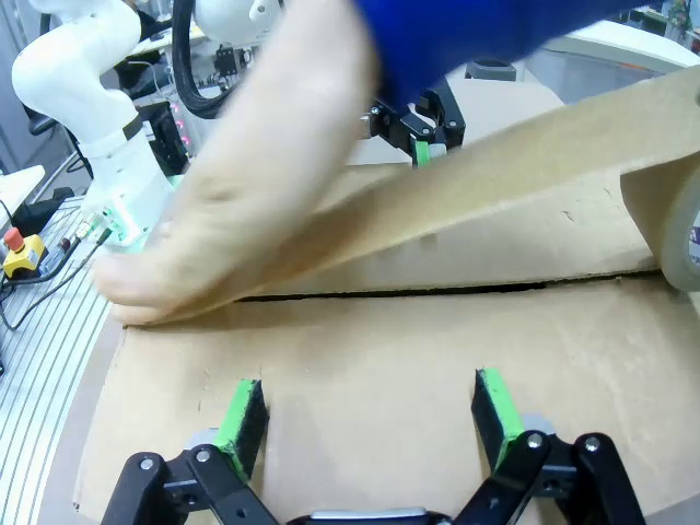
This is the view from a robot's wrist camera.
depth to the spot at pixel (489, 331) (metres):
0.164
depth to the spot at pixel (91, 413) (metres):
0.270
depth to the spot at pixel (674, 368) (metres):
0.136
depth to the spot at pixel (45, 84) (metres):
0.349
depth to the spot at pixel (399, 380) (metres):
0.153
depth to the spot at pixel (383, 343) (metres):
0.165
